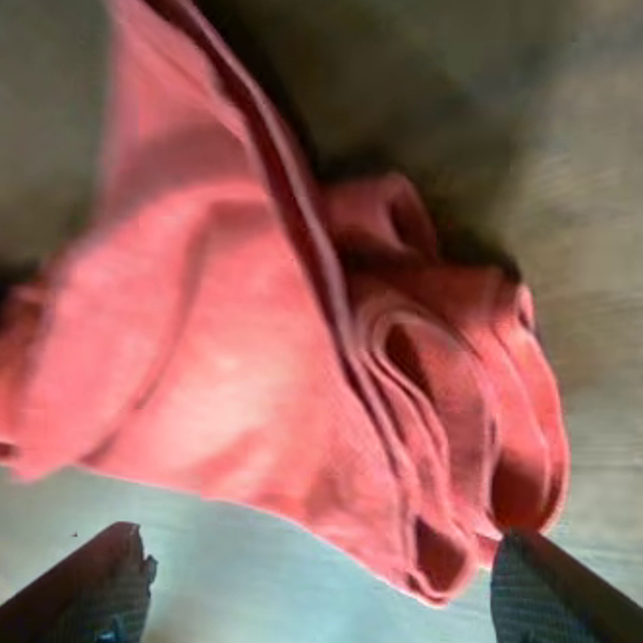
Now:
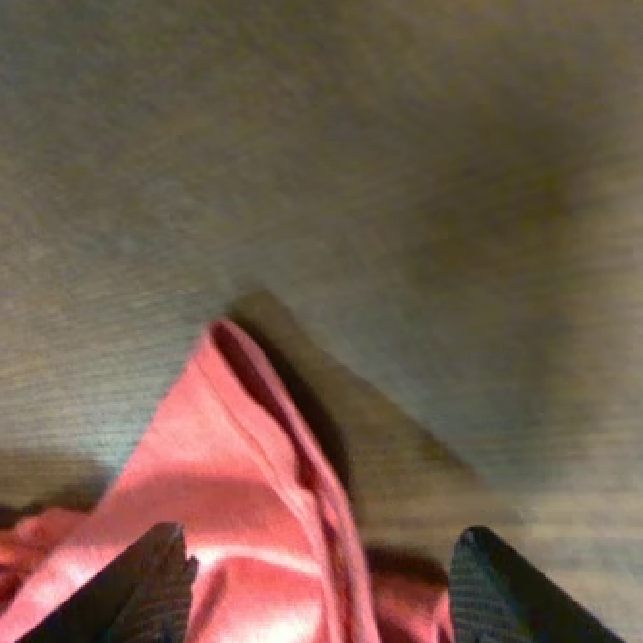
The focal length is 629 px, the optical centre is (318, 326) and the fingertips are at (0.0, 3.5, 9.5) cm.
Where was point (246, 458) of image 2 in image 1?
[186, 96]
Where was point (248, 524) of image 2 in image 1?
[209, 173]
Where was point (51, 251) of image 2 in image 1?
out of view
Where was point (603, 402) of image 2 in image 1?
out of view
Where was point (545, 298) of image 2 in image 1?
out of view
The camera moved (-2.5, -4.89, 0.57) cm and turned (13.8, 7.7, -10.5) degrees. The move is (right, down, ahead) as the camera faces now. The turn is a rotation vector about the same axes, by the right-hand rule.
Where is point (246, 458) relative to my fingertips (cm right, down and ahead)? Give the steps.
In image 1: (186, 96)
Lens distortion: small
With the camera's turn undone = (186, 96) rotated by (-13.8, -7.7, 10.5) degrees = (136, 225)
Disparity in y = 225 − 458 = -233 px
Pixels from centre = 225 − 326 = -101 px
Depth = (focal length × move down − pixels from centre × move ahead) ÷ disparity = (629 × (-4.89) − (-101) × 0.57) ÷ (-233) = (-3075.81 − (-57.57)) ÷ (-233) = -3018.24 ÷ (-233) = 13.0 cm
Right of the camera = (x − centre x) × depth ÷ focal length = (246 − 318) × 13.0 ÷ 629 = -1.5 cm
Down from the camera = (y − centre y) × depth ÷ focal length = (458 − 326) × 13.0 ÷ 629 = 2.7 cm
Offset = (right, down, depth) − fingertips = (-1.5, 2.7, 13.0) − (0.0, 3.5, 9.5) = (-1.5, -0.8, 3.5) cm
Between the fingers? no
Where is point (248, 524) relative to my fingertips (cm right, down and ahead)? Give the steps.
In image 1: (209, 173)
Lens distortion: small
With the camera's turn undone = (209, 173) rotated by (-13.8, -7.7, 10.5) degrees = (141, 300)
Disparity in y = 300 − 524 = -224 px
Pixels from centre = 300 − 326 = -26 px
Depth = (focal length × move down − pixels from centre × move ahead) ÷ disparity = (629 × (-4.89) − (-26) × 0.57) ÷ (-224) = (-3075.81 − (-14.82)) ÷ (-224) = -3060.99 ÷ (-224) = 13.7 cm
Right of the camera = (x − centre x) × depth ÷ focal length = (248 − 318) × 13.7 ÷ 629 = -1.5 cm
Down from the camera = (y − centre y) × depth ÷ focal length = (524 − 326) × 13.7 ÷ 629 = 4.3 cm
Offset = (right, down, depth) − fingertips = (-1.5, 4.3, 13.7) − (0.0, 3.5, 9.5) = (-1.5, 0.8, 4.2) cm
Between the fingers? no
